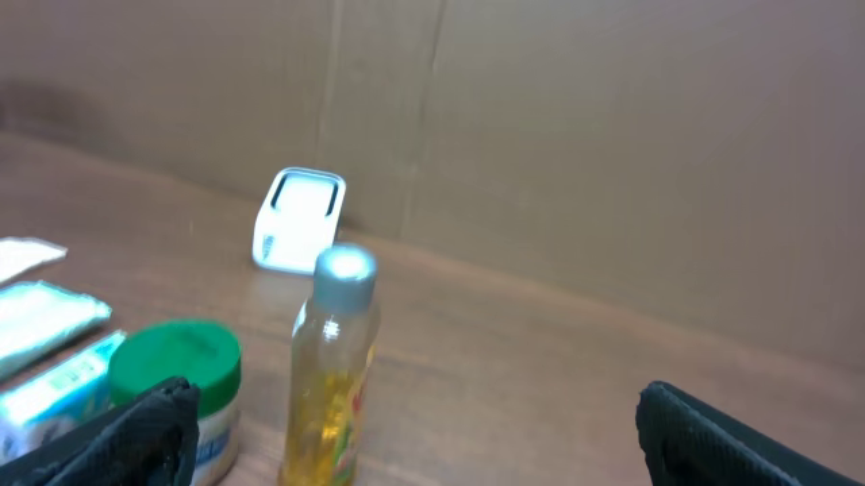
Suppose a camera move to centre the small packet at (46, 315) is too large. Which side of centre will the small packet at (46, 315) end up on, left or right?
right
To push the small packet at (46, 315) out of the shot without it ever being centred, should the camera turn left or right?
right
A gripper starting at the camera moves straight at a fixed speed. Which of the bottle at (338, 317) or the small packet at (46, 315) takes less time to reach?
the bottle
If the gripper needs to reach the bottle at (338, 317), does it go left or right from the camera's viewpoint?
left
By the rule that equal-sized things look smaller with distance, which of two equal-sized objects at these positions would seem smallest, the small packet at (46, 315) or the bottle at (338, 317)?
the small packet
